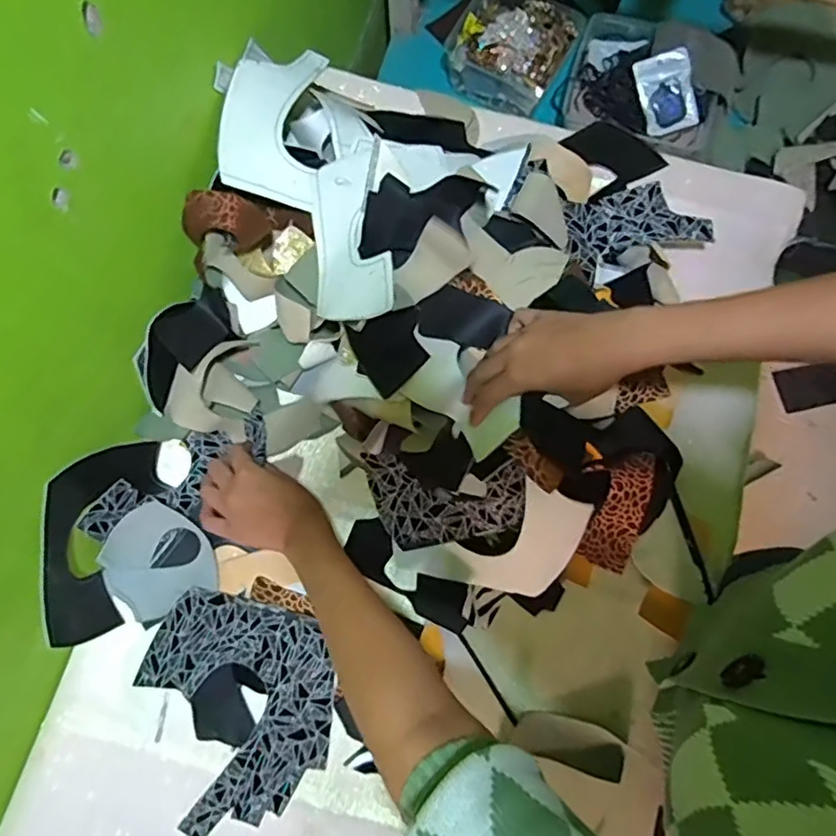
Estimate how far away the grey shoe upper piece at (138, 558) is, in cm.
59.5
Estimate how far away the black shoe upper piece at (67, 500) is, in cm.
54.8
